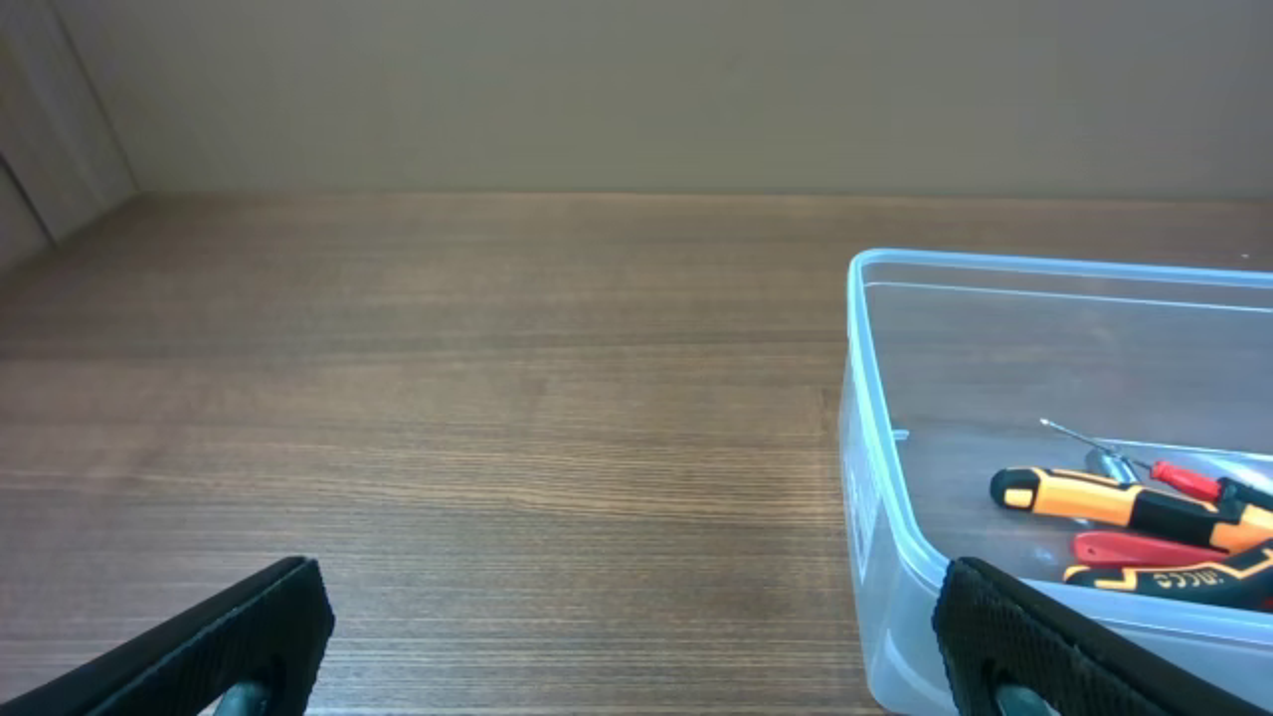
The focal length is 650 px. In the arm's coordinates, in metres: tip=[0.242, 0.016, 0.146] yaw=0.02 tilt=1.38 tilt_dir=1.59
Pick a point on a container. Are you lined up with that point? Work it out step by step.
Container: at (874, 398)
Spot straight below the gripper: below the image
Offset right in the image ≈ 0.080 m
Offset up in the image ≈ 0.113 m
Image right, in the arm's axes = (cos(yaw), sin(yaw)) = (cos(0.02), sin(0.02)) = (1.000, 0.020)
Image up, in the arm's axes = (-sin(yaw), cos(yaw)) = (-0.020, 1.000)
Move = offset right × image right + offset up × image up = 0.080 × (1.000, 0.020) + 0.113 × (-0.020, 1.000) = (0.078, 0.115) m
Goal = tip + move = (0.242, 0.016) + (0.078, 0.115) = (0.320, 0.131) m
Length of the move = √(0.078² + 0.115²) = 0.139 m
Lined up (within 0.02 m)? 0.139 ≥ 0.02, so no
